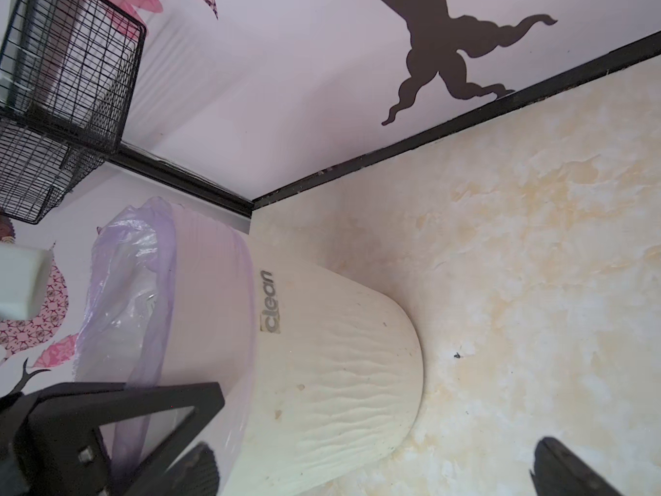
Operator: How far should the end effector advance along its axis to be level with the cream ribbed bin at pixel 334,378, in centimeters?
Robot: 15.0
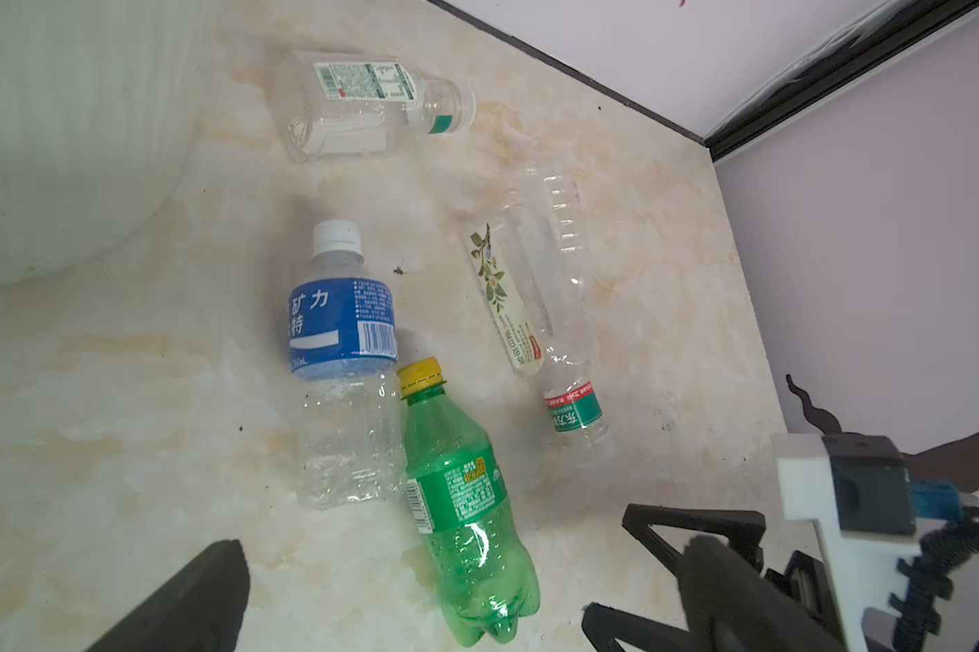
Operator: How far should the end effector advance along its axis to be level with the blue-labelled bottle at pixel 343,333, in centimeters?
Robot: 16.2
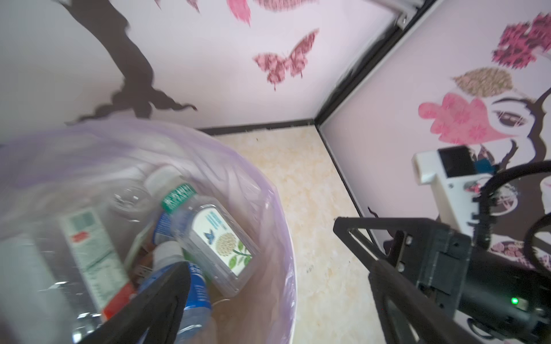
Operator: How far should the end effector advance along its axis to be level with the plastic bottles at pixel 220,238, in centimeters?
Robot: 9.8
